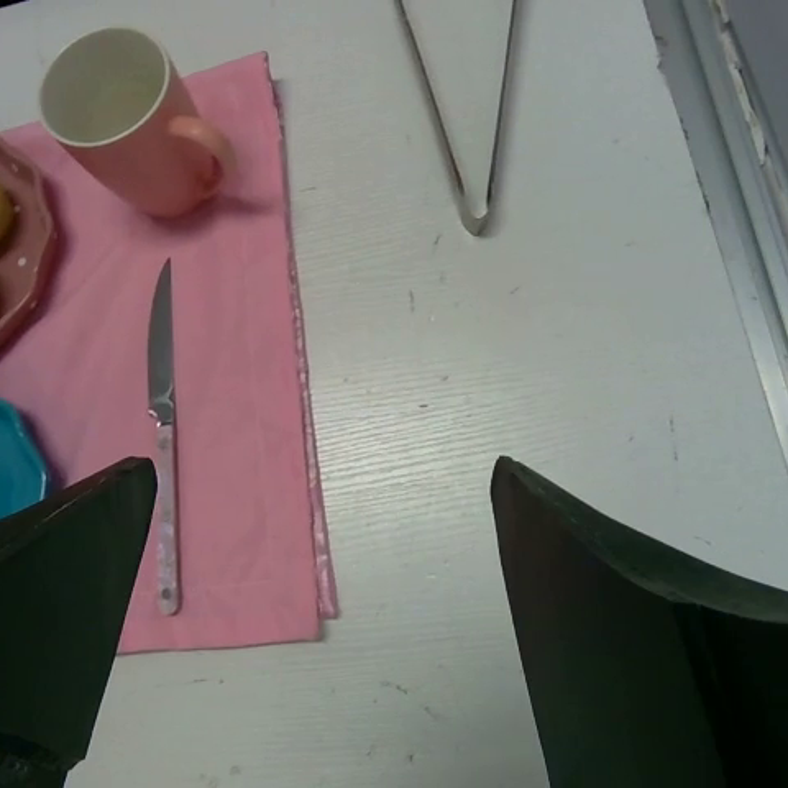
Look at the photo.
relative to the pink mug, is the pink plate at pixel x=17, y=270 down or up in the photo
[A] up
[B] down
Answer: [B]
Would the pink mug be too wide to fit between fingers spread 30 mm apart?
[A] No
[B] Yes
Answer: [B]
